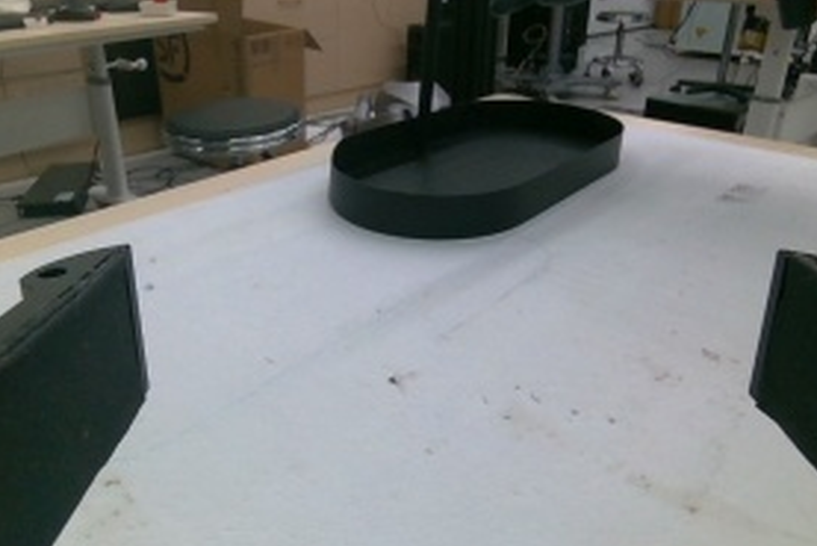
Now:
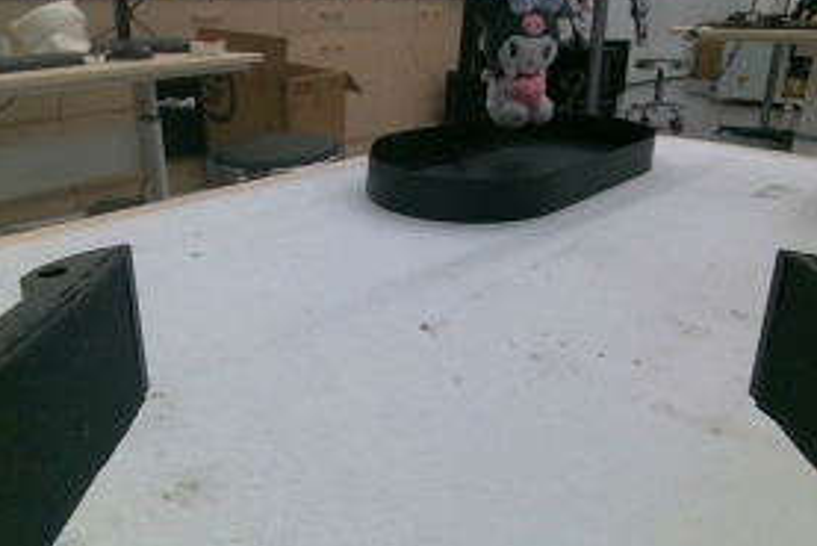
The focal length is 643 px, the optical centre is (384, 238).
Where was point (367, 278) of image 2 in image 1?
[332, 316]
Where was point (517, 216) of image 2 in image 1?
[486, 231]
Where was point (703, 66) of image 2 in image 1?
[663, 18]
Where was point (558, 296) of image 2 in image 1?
[530, 335]
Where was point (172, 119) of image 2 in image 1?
[123, 79]
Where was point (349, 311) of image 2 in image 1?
[314, 361]
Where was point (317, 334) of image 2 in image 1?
[281, 393]
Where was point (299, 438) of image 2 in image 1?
[265, 535]
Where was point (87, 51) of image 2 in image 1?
[27, 12]
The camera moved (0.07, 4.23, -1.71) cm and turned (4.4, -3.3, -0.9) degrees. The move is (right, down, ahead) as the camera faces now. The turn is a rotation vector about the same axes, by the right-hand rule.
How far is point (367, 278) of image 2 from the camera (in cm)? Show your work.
Same point in image 1: (332, 316)
Lens distortion: small
Without the rotation = (332, 316) rotated by (-4.4, 3.3, 0.9) degrees = (367, 366)
Shift in y = 366 - 278 = 88 px
Pixels from centre = 366 - 238 = 128 px
Depth = (focal length * move down - pixels from centre * move ahead) / shift = (643 * 4.23 - 128 * (-1.71)) / 88 = (2719.89 - (-218.88)) / 88 = 2938.77 / 88 = 33.4 cm
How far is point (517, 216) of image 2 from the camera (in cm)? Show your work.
Same point in image 1: (486, 231)
Lens distortion: small
Without the rotation = (486, 231) rotated by (-4.4, 3.3, 0.9) degrees = (524, 283)
Shift in y = 283 - 216 = 67 px
Pixels from centre = 283 - 238 = 45 px
Depth = (focal length * move down - pixels from centre * move ahead) / shift = (643 * 4.23 - 45 * (-1.71)) / 67 = (2719.89 - (-76.95)) / 67 = 2796.84 / 67 = 41.7 cm
